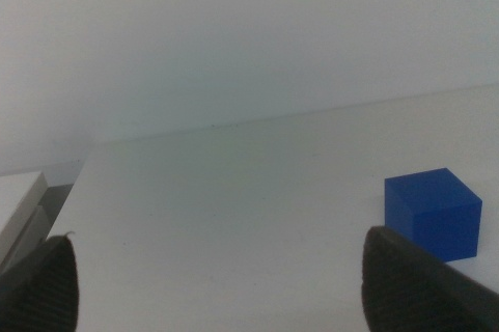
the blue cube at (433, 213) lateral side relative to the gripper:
right
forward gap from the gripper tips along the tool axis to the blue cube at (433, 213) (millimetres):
190
